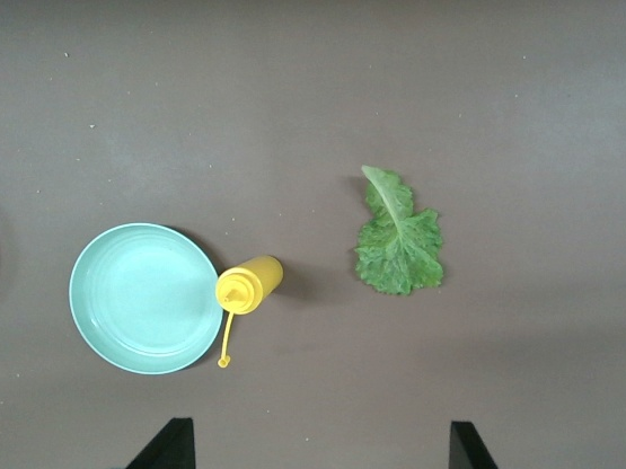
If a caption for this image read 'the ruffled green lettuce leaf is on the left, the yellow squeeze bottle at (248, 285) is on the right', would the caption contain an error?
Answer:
yes
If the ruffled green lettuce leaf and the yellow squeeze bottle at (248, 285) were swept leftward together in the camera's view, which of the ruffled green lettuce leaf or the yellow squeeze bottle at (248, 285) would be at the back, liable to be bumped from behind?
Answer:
the ruffled green lettuce leaf
